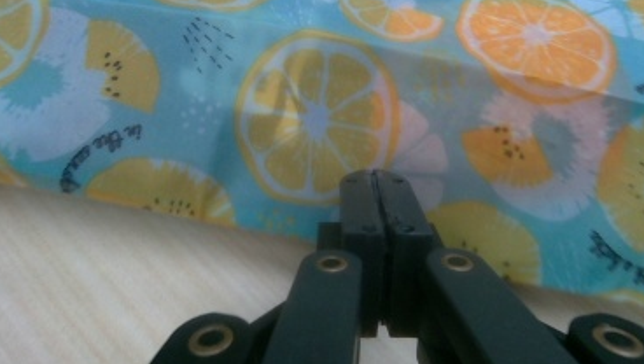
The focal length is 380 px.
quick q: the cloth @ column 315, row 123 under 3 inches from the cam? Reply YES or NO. NO
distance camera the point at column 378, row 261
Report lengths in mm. about 75 millimetres
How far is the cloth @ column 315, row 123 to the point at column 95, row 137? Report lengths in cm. about 6.7 centimetres
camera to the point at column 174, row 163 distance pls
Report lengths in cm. about 11.6 centimetres
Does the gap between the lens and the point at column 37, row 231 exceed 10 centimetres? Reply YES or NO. YES
